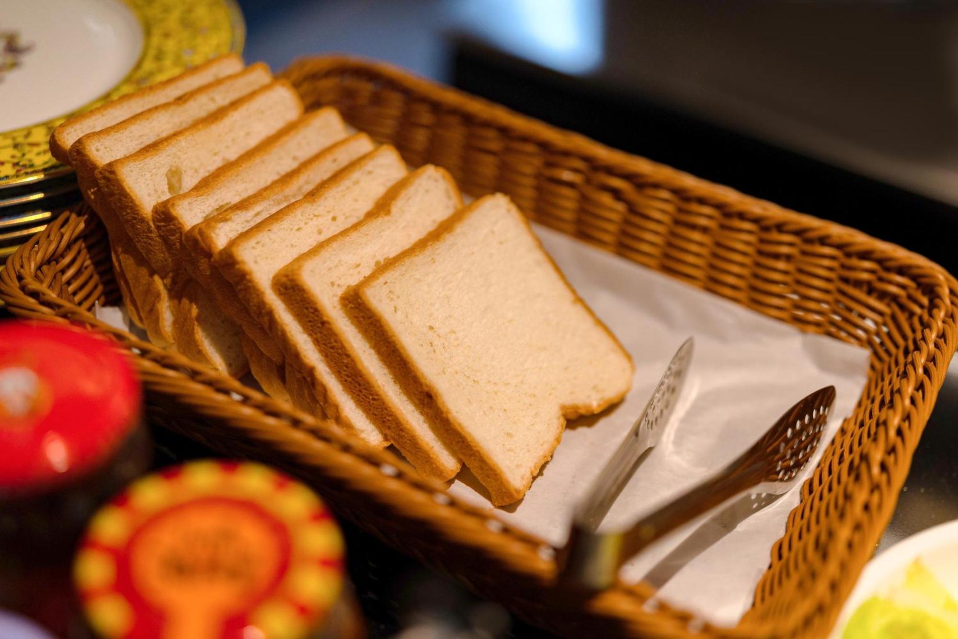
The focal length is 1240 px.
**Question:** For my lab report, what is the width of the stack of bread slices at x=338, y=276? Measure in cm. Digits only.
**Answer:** 11.8

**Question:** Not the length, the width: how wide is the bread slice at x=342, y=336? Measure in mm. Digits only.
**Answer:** 117

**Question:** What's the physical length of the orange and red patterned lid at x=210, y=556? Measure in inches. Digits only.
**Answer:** 3.0

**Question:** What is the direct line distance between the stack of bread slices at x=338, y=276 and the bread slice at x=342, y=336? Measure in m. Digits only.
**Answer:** 0.030

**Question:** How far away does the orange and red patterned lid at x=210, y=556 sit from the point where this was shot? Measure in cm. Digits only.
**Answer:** 35.2

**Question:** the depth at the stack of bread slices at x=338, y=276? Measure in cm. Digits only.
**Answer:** 54.0

